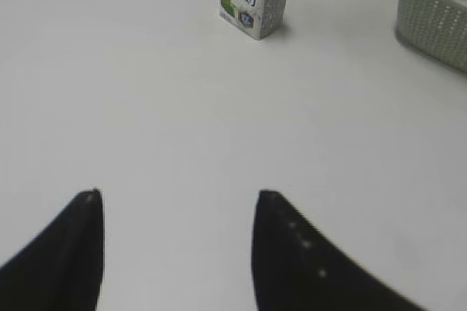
Q1. Which way should I jog the tool to line it up with the basket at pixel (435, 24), left or right?
A1. Right.

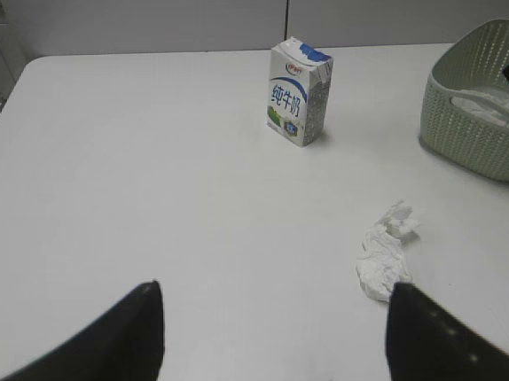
Q2. Which way should I jog the tool to line it up with the basket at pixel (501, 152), left or right?
A2. Right.

